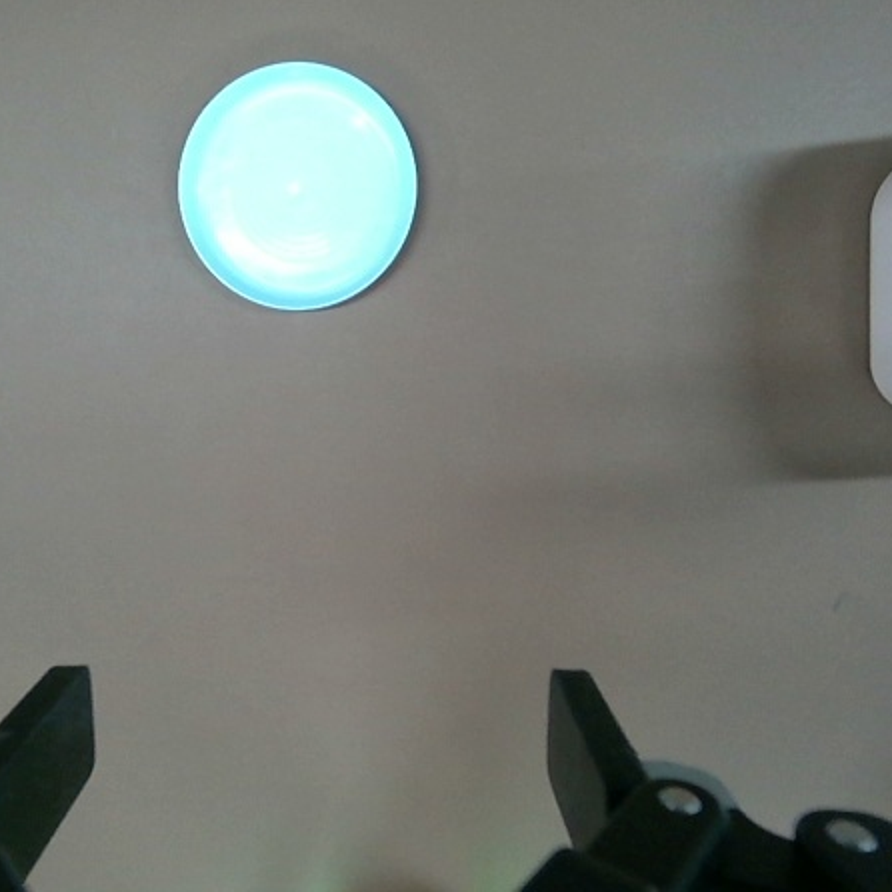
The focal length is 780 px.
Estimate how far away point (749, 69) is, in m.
0.57
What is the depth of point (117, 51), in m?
0.61
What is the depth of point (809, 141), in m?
0.58
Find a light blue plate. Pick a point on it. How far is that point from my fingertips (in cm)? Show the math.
Where the fingertips would meet: at (319, 713), depth ≈ 16.4 cm
Light blue plate: at (297, 163), depth ≈ 60.2 cm
Ahead = object depth − fingertip depth = 60.2 − 16.4 = 43.8 cm
Right of the fingertips ≈ -4.5 cm
Down from the fingertips ≈ -26.3 cm
Total distance = √(ahead² + right² + down²) = √(43.8² + (-4.5)² + (-26.3)²) = 51.3 cm
